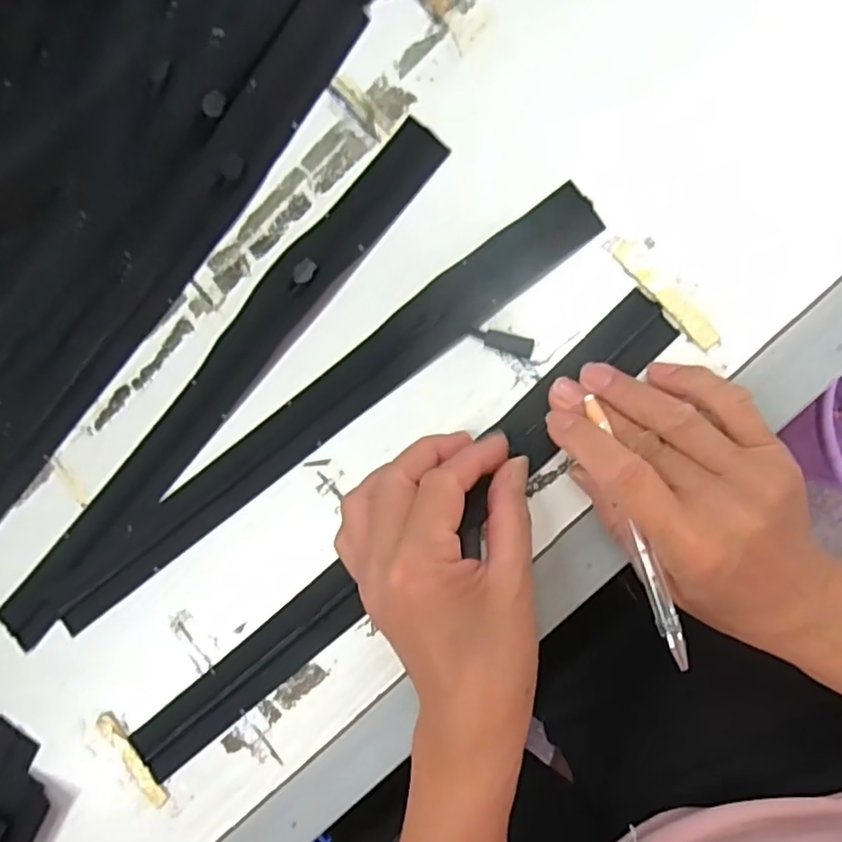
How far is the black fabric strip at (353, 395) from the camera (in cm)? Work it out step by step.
Edges: (63, 616), (594, 211)
True size ≈ 34.8 cm
Size in pixels = √((594 − 63)² + (616 − 211)²) = 668 px
Focal length ≈ 630 px
Distance from the camera = focal length × true size ÷ size in pixels = 630 × 34.8 ÷ 668 = 32.8 cm
